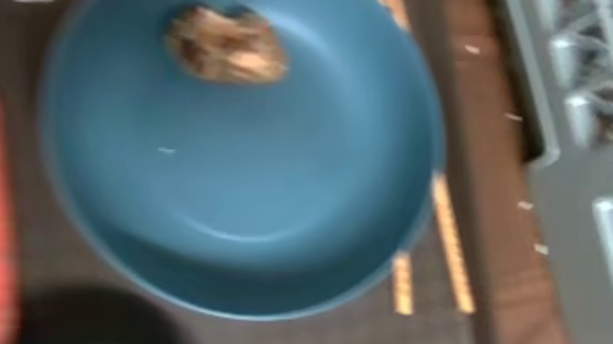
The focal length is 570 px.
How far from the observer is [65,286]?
298mm

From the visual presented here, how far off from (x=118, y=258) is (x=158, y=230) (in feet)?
0.16

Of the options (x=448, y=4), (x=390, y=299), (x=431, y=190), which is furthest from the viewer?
(x=448, y=4)

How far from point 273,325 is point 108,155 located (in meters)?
0.13

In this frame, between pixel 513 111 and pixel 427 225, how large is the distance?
0.386ft

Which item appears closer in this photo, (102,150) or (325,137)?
(102,150)

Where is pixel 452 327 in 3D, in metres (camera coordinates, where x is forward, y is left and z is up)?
(0.353, -0.093, -0.100)

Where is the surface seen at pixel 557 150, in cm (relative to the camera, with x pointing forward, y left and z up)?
(36.5, -16.9, 1.5)

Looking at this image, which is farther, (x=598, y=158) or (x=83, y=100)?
(x=598, y=158)

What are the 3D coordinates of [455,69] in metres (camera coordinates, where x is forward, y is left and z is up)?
(0.399, -0.107, 0.073)

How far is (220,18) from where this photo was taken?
32.7 centimetres

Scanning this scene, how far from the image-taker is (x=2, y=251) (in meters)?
0.27

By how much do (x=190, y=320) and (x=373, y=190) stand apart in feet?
0.41

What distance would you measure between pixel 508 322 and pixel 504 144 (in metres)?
0.13

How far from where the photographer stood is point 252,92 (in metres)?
0.34

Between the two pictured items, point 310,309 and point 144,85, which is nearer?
point 310,309

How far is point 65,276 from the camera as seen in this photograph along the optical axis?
11.77 inches

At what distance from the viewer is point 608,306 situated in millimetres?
345

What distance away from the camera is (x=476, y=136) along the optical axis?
39.3 centimetres

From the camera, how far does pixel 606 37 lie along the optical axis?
31.8 centimetres

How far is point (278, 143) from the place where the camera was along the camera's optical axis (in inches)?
13.56

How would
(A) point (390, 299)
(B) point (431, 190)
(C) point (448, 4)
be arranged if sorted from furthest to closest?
(C) point (448, 4), (A) point (390, 299), (B) point (431, 190)

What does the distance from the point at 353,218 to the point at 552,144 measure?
147 mm
